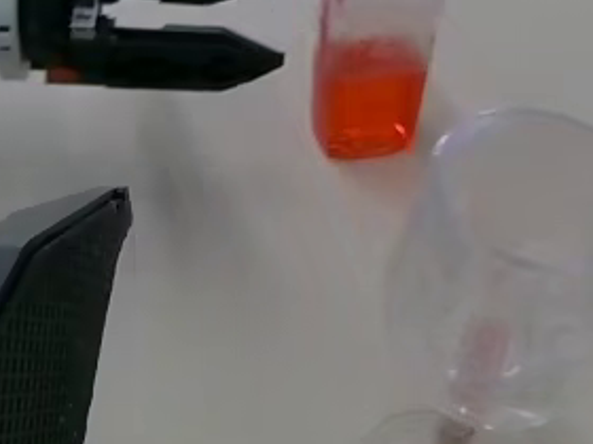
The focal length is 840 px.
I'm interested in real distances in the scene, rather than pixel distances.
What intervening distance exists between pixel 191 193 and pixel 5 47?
125mm

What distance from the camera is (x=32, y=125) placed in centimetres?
46.0

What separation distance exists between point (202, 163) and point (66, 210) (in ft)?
1.171

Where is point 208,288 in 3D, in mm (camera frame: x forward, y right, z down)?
(394, -40, 30)

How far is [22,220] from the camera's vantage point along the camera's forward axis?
8.9 cm

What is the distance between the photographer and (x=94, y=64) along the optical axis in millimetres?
351

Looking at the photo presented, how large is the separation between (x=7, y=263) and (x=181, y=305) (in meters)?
0.314

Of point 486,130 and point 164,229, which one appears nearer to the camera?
point 486,130

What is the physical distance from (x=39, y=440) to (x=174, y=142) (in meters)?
0.388

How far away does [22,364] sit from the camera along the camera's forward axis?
73 millimetres

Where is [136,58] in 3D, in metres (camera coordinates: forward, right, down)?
(0.350, -0.067, -0.069)

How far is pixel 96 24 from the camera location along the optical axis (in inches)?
13.64

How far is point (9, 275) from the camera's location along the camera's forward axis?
74 millimetres

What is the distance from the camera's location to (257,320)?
1.258 ft

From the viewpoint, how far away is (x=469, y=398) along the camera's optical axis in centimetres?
23.8

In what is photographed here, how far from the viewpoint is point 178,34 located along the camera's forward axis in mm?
350

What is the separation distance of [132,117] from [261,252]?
0.120 meters

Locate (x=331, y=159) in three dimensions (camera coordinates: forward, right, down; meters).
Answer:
(0.456, 0.019, -0.034)

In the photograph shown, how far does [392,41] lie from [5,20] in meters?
0.176
